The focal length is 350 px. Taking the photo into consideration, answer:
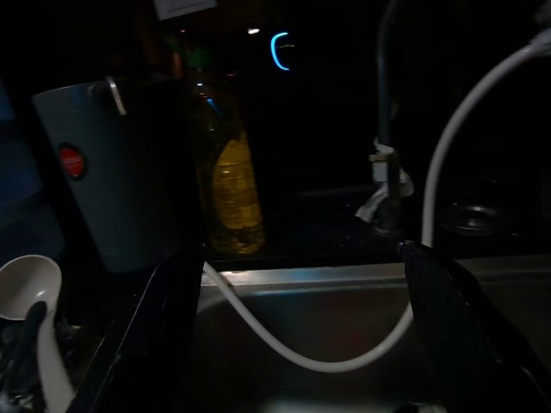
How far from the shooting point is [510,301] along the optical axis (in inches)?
14.37

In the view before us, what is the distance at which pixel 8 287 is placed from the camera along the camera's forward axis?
38.7 cm

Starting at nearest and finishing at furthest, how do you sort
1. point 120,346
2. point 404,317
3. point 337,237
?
point 120,346
point 404,317
point 337,237

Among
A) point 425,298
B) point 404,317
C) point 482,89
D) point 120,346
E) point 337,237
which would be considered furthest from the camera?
point 337,237

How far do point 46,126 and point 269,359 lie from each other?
38.4 cm

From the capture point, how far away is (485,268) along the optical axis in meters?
0.375

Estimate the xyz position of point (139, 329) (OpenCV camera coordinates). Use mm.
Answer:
(-26, 26, 67)

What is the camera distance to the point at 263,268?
442 millimetres

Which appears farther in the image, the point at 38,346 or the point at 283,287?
the point at 283,287

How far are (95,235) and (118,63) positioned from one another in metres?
0.236

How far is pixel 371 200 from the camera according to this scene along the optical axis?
395mm

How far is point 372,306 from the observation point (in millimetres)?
403

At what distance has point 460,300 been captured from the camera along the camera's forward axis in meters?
0.075

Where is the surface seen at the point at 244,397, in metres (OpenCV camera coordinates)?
(-0.039, 0.254, 0.437)

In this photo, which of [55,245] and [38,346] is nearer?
[38,346]

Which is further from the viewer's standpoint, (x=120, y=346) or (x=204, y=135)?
(x=204, y=135)

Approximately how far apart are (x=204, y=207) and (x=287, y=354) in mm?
215

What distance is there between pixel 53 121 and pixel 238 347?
1.116 ft

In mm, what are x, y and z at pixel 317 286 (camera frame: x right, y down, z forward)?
(51, 105, 413)

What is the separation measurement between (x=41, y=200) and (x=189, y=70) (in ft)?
0.964

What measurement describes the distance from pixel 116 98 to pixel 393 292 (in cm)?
35.3

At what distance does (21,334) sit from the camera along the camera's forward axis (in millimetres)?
327

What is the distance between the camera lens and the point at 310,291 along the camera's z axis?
41.3 centimetres
